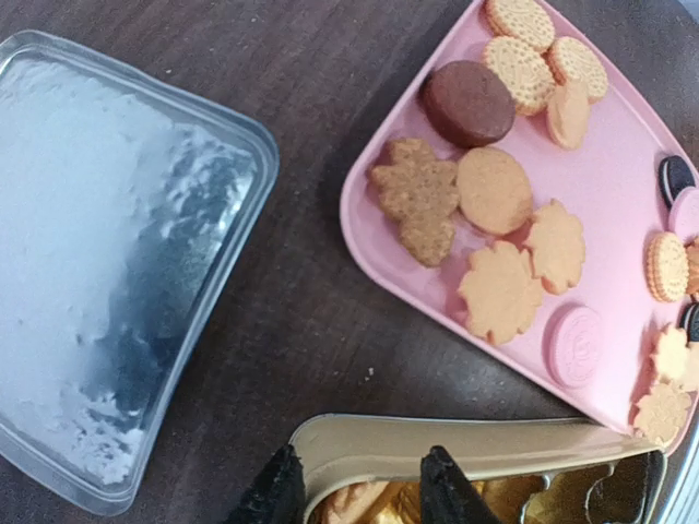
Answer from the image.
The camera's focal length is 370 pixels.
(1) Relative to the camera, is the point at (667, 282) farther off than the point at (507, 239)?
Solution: yep
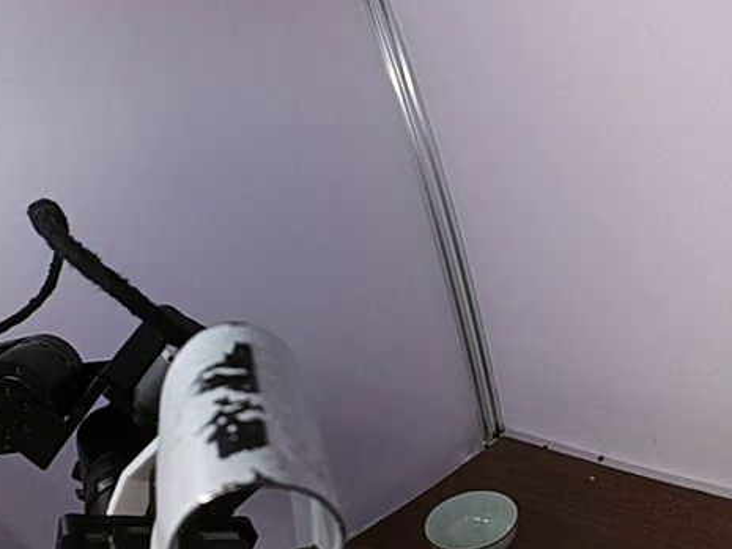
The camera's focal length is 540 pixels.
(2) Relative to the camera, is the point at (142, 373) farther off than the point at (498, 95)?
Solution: nope
